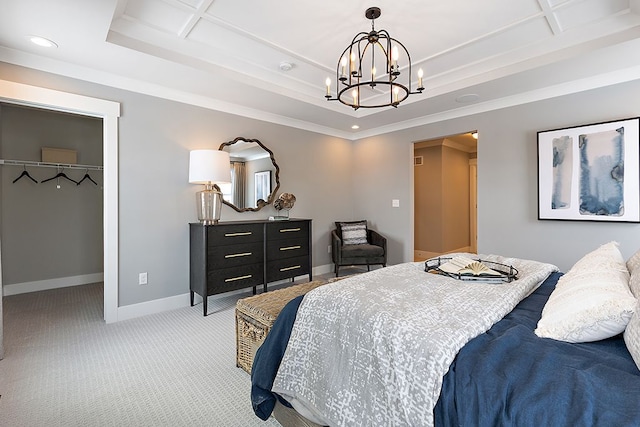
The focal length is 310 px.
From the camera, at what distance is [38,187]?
4.23 meters

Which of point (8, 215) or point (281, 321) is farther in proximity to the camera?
point (8, 215)

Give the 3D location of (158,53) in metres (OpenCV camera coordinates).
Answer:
(-1.43, -1.41, 2.78)

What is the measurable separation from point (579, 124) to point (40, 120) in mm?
6575

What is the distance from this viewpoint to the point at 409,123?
4770 mm

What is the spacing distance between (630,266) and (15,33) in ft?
13.8

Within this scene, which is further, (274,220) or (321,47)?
(274,220)

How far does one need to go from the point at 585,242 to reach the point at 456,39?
2.48m

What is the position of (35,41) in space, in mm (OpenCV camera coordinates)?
(-2248, -1359, 2488)

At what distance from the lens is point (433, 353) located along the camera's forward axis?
103cm

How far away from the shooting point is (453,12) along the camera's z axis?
2.44 metres

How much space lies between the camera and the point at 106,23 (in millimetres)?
2270

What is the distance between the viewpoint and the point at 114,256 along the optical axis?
3.18 m

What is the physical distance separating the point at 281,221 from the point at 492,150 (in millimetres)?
2817

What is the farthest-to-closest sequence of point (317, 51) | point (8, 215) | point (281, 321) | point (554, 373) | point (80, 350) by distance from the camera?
point (8, 215) → point (317, 51) → point (80, 350) → point (281, 321) → point (554, 373)

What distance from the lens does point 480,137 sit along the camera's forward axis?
13.3 feet

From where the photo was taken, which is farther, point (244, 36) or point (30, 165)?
point (30, 165)

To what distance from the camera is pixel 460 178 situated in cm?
702

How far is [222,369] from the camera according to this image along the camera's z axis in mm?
2270

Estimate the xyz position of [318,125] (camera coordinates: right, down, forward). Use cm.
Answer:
(-2, -140, 501)

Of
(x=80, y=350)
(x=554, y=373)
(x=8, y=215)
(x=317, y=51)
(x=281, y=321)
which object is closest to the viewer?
(x=554, y=373)

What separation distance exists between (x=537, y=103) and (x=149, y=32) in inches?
159

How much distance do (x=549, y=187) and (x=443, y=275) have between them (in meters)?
2.46
